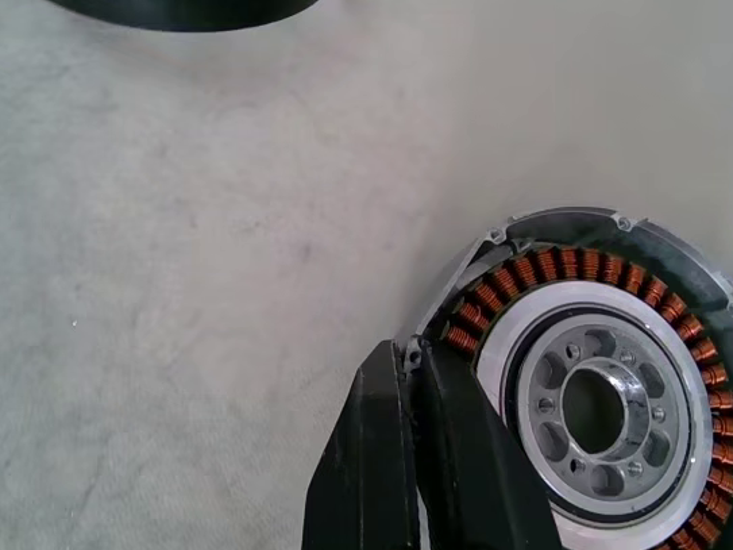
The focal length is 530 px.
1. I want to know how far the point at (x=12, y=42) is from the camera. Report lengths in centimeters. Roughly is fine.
The depth is 13 centimeters.
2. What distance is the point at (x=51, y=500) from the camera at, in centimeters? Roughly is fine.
10 centimeters.
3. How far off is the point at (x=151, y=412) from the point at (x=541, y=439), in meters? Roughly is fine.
It's about 0.08 meters.
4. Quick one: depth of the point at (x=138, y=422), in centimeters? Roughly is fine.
The camera is 11 centimeters from the point at (x=138, y=422).
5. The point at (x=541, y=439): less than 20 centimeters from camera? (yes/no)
Yes
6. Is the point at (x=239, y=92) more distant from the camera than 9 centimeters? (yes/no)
Yes
